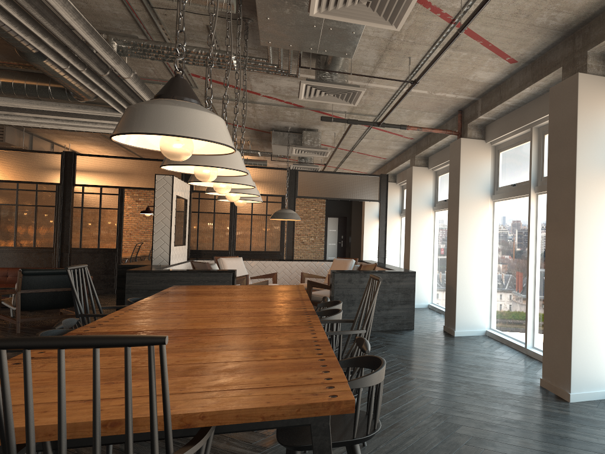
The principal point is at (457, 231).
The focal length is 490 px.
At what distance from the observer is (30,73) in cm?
540

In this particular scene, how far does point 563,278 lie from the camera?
162 inches

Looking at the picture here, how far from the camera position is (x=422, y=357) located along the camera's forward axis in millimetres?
5342

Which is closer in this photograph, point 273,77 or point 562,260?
point 562,260

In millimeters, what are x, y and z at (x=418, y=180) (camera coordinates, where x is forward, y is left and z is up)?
(9315, 768, 984)

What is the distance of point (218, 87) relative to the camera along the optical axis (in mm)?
6111

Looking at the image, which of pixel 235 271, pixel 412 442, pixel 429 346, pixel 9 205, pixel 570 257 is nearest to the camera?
pixel 412 442

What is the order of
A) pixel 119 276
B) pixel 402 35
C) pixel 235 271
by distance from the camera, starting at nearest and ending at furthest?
pixel 402 35 → pixel 235 271 → pixel 119 276

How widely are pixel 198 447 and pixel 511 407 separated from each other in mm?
2827

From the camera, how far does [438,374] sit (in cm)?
467

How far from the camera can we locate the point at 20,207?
973cm

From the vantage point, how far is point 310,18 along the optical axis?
3573 mm

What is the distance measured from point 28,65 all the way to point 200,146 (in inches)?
216

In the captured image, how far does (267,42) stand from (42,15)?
1.44 m

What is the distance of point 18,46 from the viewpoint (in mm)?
4080

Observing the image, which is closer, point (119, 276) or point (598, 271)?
point (598, 271)

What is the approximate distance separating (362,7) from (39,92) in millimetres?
4656

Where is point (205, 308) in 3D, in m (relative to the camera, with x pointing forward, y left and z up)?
(3.19, 1.64, -0.49)

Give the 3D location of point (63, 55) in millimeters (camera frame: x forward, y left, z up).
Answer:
(4065, 3271, 1461)

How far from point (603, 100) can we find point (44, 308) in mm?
7267

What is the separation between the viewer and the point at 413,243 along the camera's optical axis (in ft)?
30.4

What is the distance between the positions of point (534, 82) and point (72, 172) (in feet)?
29.4

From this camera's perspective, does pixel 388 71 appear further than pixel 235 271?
No
